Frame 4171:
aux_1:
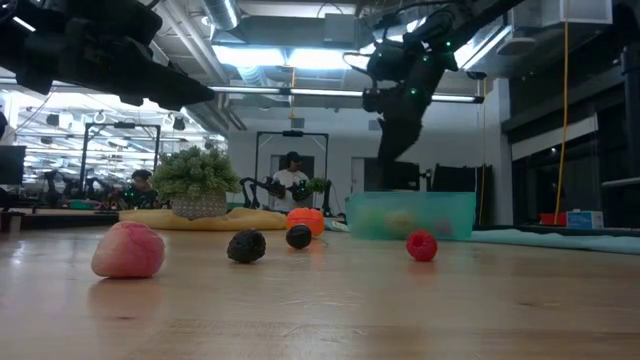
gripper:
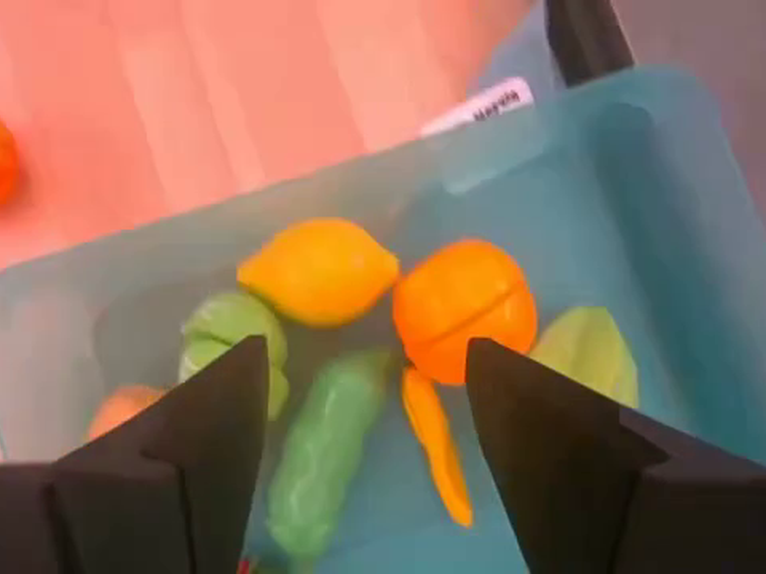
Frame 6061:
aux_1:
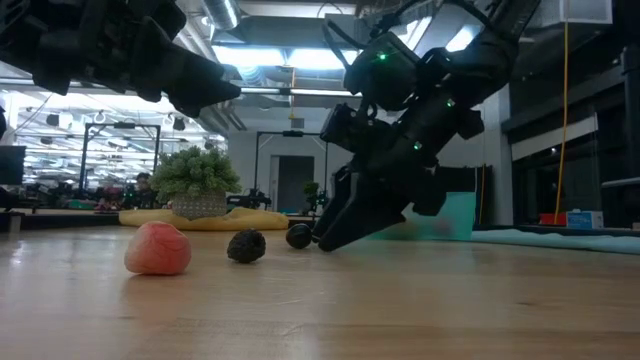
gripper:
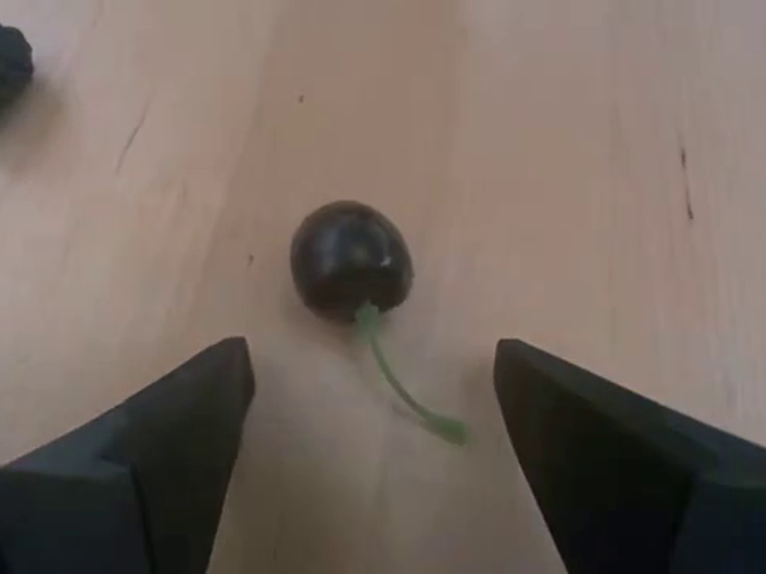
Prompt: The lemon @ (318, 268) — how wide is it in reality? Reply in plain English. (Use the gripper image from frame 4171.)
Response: The width across the lemon @ (318, 268) works out to 4.6 cm.

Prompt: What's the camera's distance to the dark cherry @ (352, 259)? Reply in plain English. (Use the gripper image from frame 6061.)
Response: The image puts the dark cherry @ (352, 259) at a depth of 9.8 cm.

